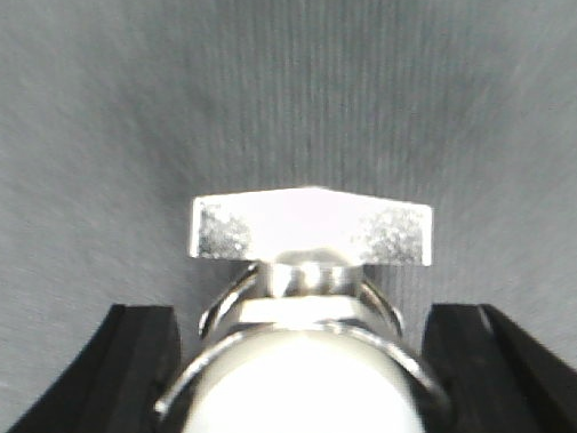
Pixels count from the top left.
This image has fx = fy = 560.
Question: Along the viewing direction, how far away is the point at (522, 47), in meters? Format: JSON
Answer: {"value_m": 0.150}

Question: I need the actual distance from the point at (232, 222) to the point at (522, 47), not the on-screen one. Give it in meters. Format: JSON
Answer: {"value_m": 0.096}

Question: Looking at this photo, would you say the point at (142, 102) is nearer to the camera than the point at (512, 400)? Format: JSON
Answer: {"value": false}

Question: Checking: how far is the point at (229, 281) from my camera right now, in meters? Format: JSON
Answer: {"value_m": 0.174}

